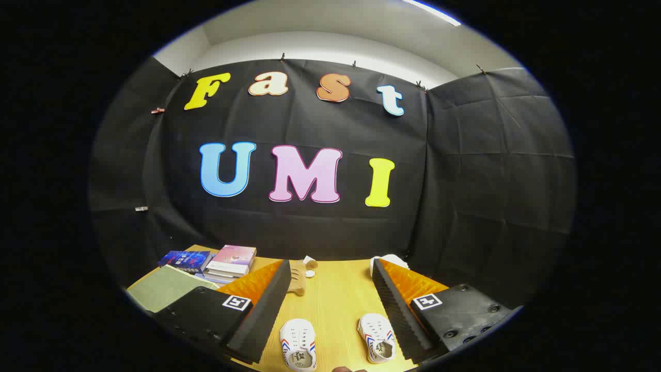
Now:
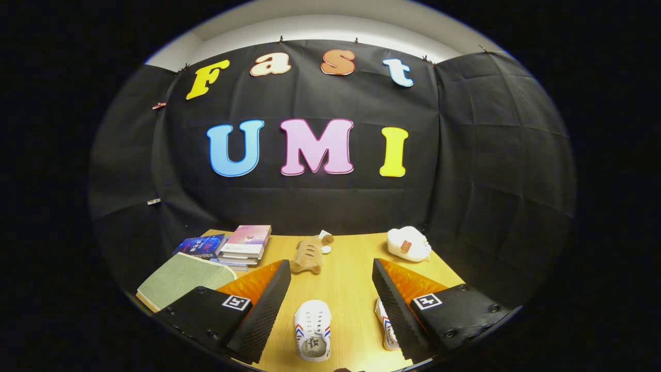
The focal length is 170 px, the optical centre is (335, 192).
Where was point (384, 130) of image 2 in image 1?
[372, 161]
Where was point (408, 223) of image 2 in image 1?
[391, 251]
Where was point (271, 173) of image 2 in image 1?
[259, 197]
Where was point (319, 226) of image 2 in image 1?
[304, 251]
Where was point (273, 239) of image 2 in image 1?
[258, 261]
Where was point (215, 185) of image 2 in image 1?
[203, 202]
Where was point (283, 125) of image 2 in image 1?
[274, 150]
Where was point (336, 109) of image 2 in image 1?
[327, 137]
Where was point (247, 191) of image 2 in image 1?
[234, 213]
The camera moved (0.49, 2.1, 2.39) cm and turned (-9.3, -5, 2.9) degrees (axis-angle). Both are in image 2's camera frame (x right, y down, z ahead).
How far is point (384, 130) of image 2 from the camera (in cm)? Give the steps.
Match in image 1: (372, 161)
Lens distortion: too large to triangulate
Depth by eye: about 81.4 cm
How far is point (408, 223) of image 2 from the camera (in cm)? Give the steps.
Match in image 1: (391, 251)
Lens distortion: too large to triangulate
Depth by eye: about 97.2 cm
